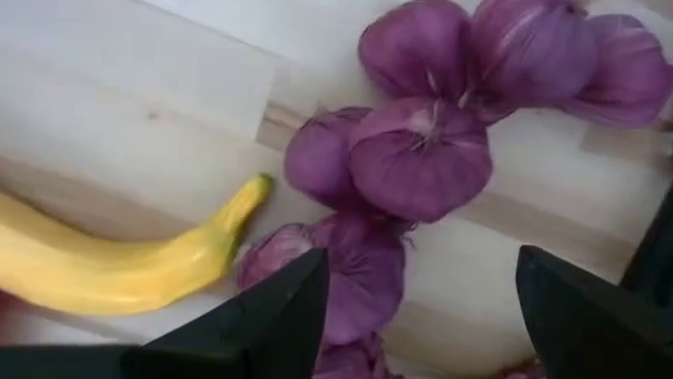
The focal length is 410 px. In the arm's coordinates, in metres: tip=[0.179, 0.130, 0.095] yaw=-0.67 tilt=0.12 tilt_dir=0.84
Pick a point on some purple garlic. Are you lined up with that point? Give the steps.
Purple garlic: pixel (419, 154)
Spot straight below the gripper: (412, 222)
Error right in the image ≈ 0.001 m
Error up in the image ≈ 0.024 m
Image right, in the arm's axes = (cos(yaw), sin(yaw)) = (cos(-0.67), sin(-0.67)) = (0.784, -0.621)
Image up, in the arm's axes = (-sin(yaw), cos(yaw)) = (0.621, 0.784)
Move = error right × image right + error up × image up = 0.001 × (0.784, -0.621) + 0.024 × (0.621, 0.784) = (0.016, 0.018) m
Goal = tip + move = (0.179, 0.130) + (0.016, 0.018) = (0.195, 0.148) m
Length of the move = √(0.016² + 0.018²) = 0.024 m
Lined up (within 0.02 m)? 0.024 ≥ 0.02, so no
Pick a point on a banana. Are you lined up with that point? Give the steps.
Banana: pixel (92, 262)
Spot straight below the gripper: (412, 222)
Error right in the image ≈ -0.148 m
Error up in the image ≈ -0.033 m
Image right, in the arm's axes = (cos(yaw), sin(yaw)) = (cos(-0.67), sin(-0.67)) = (0.784, -0.621)
Image up, in the arm's axes = (-sin(yaw), cos(yaw)) = (0.621, 0.784)
Move = error right × image right + error up × image up = -0.148 × (0.784, -0.621) + (-0.033) × (0.621, 0.784) = (-0.137, 0.066) m
Goal = tip + move = (0.179, 0.130) + (-0.137, 0.066) = (0.042, 0.196) m
Length of the move = √((-0.137)² + 0.066²) = 0.152 m
Lined up (within 0.02 m)? 0.152 ≥ 0.02, so no
